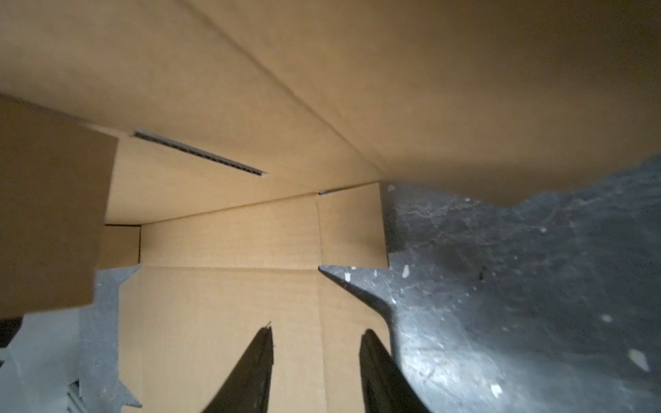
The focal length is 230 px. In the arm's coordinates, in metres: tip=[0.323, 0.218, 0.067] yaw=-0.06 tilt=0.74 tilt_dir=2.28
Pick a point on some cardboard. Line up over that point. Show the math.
Cardboard: at (56, 157)
Going straight down, the gripper lands at: (368, 299)
Offset right in the image ≈ -0.033 m
Offset up in the image ≈ 0.060 m
Image right, in the arm's axes = (cos(yaw), sin(yaw)) = (cos(-0.06), sin(-0.06)) = (0.998, -0.060)
Image up, in the arm's axes = (-sin(yaw), cos(yaw)) = (0.060, 0.998)
Move = offset right * image right + offset up * image up = -0.033 * (0.998, -0.060) + 0.060 * (0.060, 0.998) = (-0.029, 0.062) m
New position = tip + move = (0.323, 0.218) + (-0.029, 0.062) = (0.294, 0.280) m
Length of the move = sqrt((-0.029)^2 + 0.062^2) = 0.068 m
Lined up to begin with (within 0.02 m)? 0.068 >= 0.02, so no
